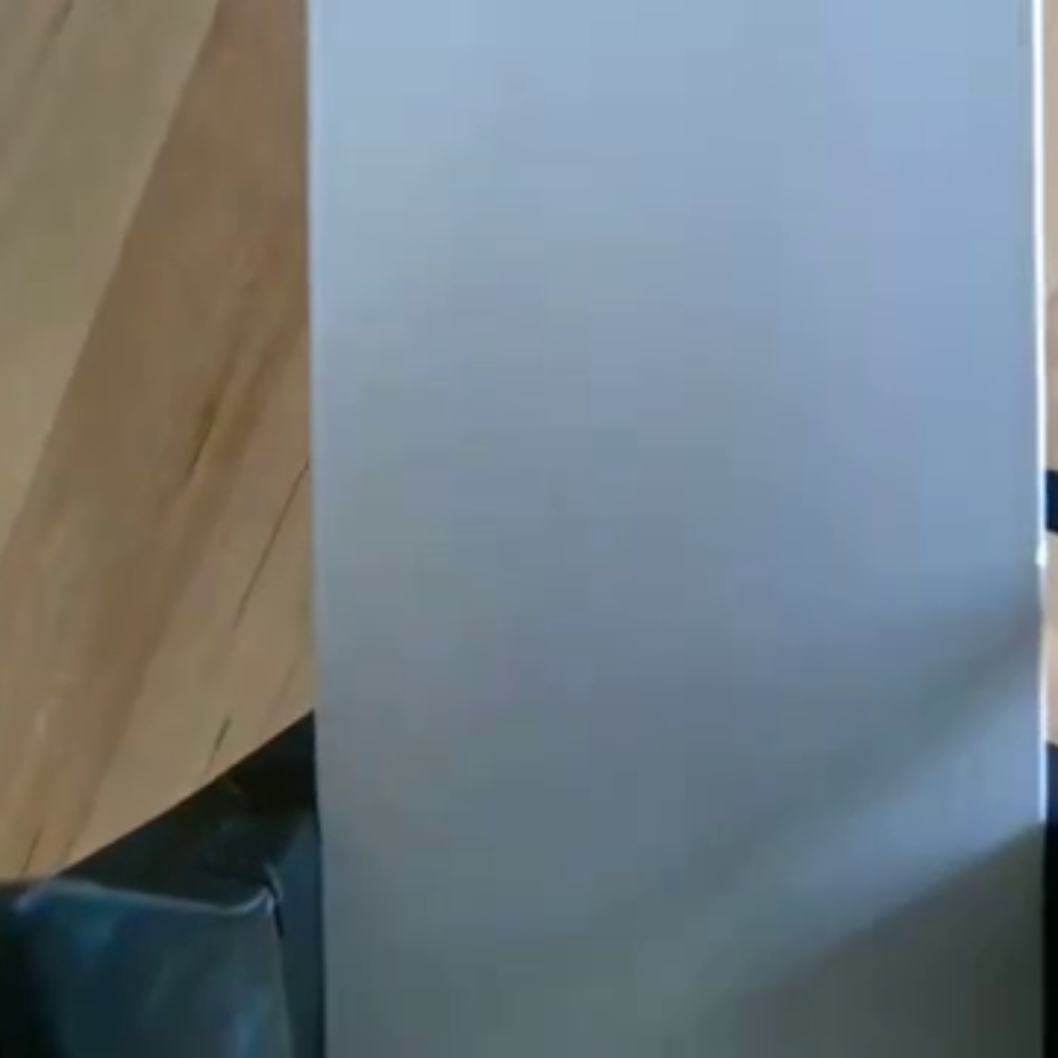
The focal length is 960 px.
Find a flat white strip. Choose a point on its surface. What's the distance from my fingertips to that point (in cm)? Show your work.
Where the fingertips would meet: at (638, 695), depth ≈ 10.9 cm
Flat white strip: at (677, 530), depth ≈ 7.2 cm
Ahead = object depth - fingertip depth = 7.2 - 10.9 = -3.7 cm
Right of the fingertips ≈ -0.1 cm
Down from the fingertips ≈ -1.9 cm
Straight-line distance = √(ahead² + right² + down²) = √((-3.7)² + (-0.1)² + (-1.9)²) = 4.2 cm
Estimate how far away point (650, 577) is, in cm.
7.2
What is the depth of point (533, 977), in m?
0.07
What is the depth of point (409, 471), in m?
0.07
